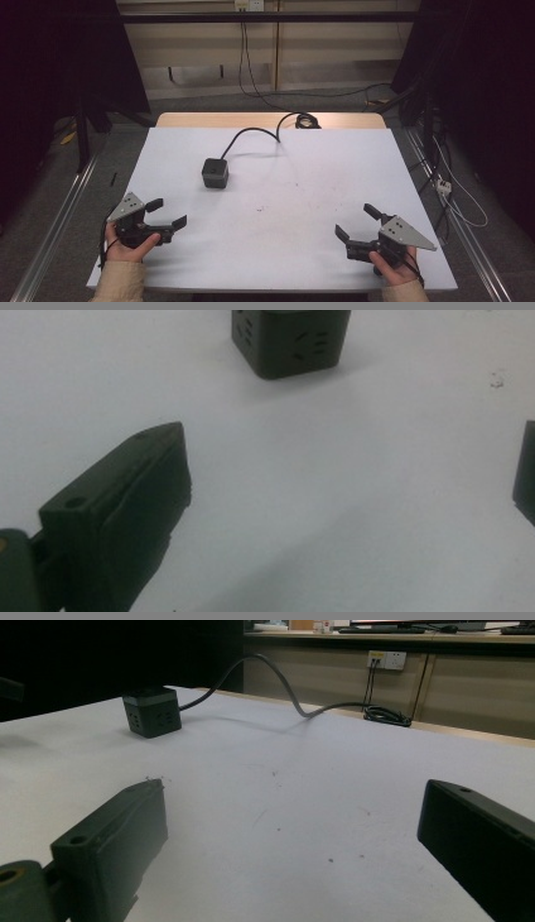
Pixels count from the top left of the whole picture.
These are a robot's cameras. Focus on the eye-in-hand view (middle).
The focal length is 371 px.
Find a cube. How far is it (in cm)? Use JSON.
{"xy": [292, 310], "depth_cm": 19.9}
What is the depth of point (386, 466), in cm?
19.2
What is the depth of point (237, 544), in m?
0.148
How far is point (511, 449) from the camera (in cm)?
21.8
